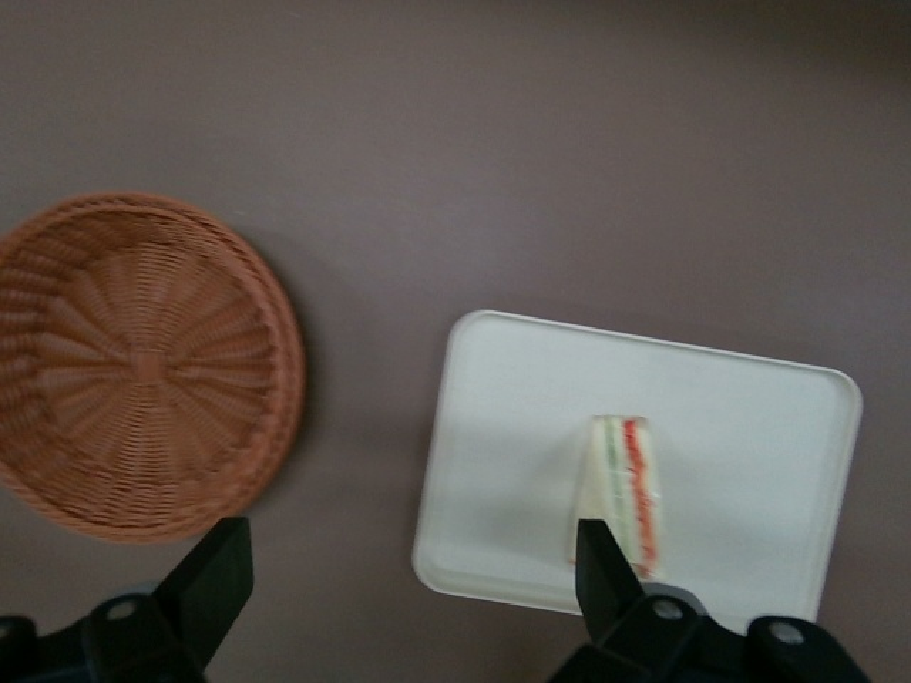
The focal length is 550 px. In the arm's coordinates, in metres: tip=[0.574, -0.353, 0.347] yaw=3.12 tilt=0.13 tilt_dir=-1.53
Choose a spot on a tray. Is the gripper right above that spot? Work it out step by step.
Tray: pixel (513, 427)
Spot straight below the gripper: (447, 393)
Gap right in the image ≈ 0.060 m
Gap up in the image ≈ -0.032 m
Image right, in the arm's axes = (cos(yaw), sin(yaw)) = (cos(3.12), sin(3.12)) = (-1.000, 0.022)
Image up, in the arm's axes = (-sin(yaw), cos(yaw)) = (-0.022, -1.000)
Move = gap right · image right + gap up · image up = 0.060 · (-1.000, 0.022) + (-0.032) · (-0.022, -1.000) = (-0.059, 0.033) m
New position = tip + move = (0.574, -0.353) + (-0.059, 0.033) = (0.515, -0.320) m
Length of the move = √((-0.059)² + 0.033²) = 0.068 m
Lined up (within 0.02 m)? 0.068 ≥ 0.02, so no
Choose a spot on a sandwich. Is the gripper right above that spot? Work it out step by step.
Sandwich: pixel (621, 475)
Spot straight below the gripper: (447, 393)
Gap right in the image ≈ 0.146 m
Gap up in the image ≈ -0.066 m
Image right, in the arm's axes = (cos(yaw), sin(yaw)) = (cos(3.12), sin(3.12)) = (-1.000, 0.022)
Image up, in the arm's axes = (-sin(yaw), cos(yaw)) = (-0.022, -1.000)
Move = gap right · image right + gap up · image up = 0.146 · (-1.000, 0.022) + (-0.066) · (-0.022, -1.000) = (-0.145, 0.069) m
New position = tip + move = (0.574, -0.353) + (-0.145, 0.069) = (0.429, -0.284) m
Length of the move = √((-0.145)² + 0.069²) = 0.161 m
Lined up (within 0.02 m)? 0.161 ≥ 0.02, so no
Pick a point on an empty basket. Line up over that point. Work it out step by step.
Empty basket: pixel (134, 363)
Spot straight below the gripper: (447, 393)
Gap right in the image ≈ -0.282 m
Gap up in the image ≈ 0.031 m
Image right, in the arm's axes = (cos(yaw), sin(yaw)) = (cos(3.12), sin(3.12)) = (-1.000, 0.022)
Image up, in the arm's axes = (-sin(yaw), cos(yaw)) = (-0.022, -1.000)
Move = gap right · image right + gap up · image up = -0.282 · (-1.000, 0.022) + 0.031 · (-0.022, -1.000) = (0.281, -0.037) m
New position = tip + move = (0.574, -0.353) + (0.281, -0.037) = (0.855, -0.390) m
Length of the move = √(0.281² + (-0.037)²) = 0.283 m
Lined up to begin with (within 0.02 m)? 0.283 ≥ 0.02, so no
